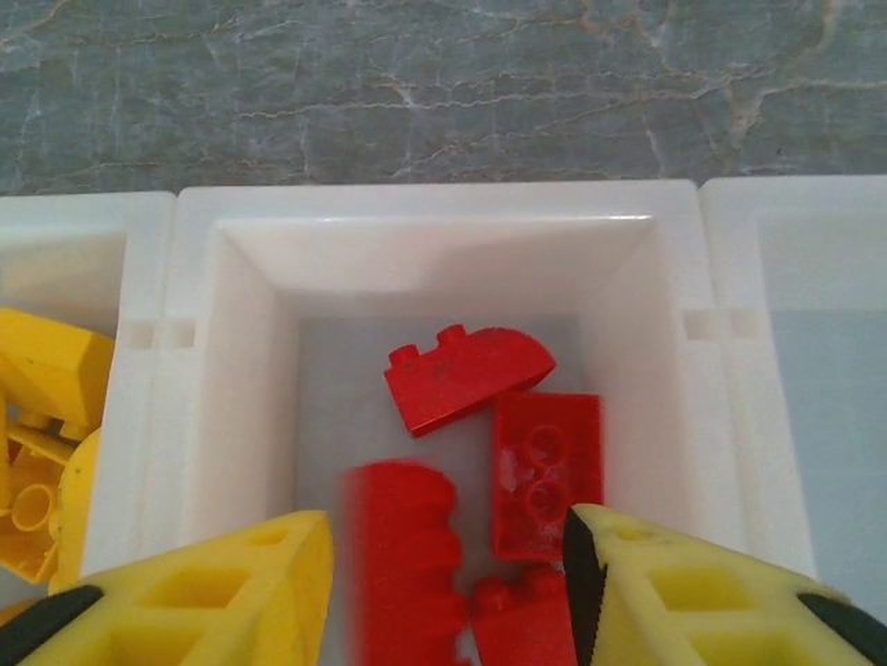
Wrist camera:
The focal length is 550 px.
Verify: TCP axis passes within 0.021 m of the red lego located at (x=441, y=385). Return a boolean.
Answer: True
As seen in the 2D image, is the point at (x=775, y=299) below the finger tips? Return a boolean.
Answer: False
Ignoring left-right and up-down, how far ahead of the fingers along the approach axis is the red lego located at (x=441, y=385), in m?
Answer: 0.066
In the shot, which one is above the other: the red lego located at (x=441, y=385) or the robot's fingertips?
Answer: The red lego located at (x=441, y=385)
